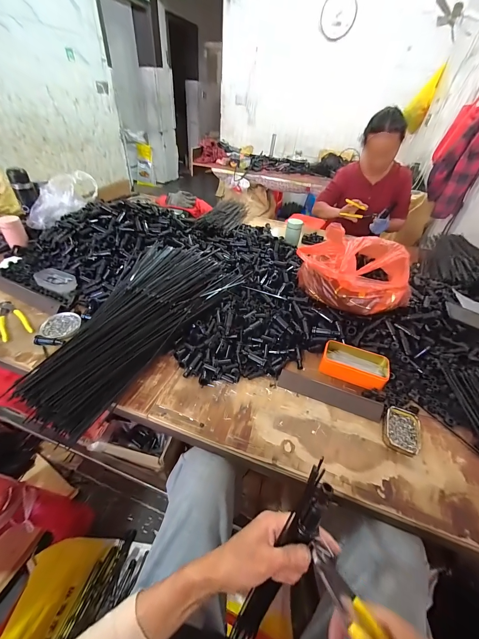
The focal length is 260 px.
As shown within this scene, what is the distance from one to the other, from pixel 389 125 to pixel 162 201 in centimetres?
106.9

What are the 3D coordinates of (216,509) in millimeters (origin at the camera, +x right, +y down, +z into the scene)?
(-41, 339, 458)

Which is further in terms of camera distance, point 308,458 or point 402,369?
point 402,369

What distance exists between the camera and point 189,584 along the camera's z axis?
29.9cm

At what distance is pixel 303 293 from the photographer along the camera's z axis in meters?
0.721

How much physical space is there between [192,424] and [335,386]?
32.6 cm

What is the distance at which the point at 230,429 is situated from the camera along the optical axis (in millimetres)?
500

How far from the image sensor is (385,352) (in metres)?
0.632

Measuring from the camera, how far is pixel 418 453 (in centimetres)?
47.4

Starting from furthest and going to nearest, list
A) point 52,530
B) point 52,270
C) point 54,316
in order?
point 52,530 > point 52,270 > point 54,316

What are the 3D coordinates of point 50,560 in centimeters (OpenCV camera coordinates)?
(-54.6, 69.5, 74.0)

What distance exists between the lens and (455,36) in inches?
65.94

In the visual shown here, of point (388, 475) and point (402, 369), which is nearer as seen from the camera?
point (388, 475)

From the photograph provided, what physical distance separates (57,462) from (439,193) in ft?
7.143

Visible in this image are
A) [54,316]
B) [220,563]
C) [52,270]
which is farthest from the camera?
[52,270]

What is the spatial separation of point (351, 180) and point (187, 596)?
1.516 meters

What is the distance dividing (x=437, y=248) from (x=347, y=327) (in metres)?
0.814

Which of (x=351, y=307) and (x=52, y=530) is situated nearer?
(x=351, y=307)

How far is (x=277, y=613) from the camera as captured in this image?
771 millimetres

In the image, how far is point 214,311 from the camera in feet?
2.209

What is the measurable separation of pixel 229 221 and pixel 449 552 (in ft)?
3.994

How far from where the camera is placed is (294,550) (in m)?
0.287

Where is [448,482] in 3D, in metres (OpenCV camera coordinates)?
(0.366, 0.284, 0.449)
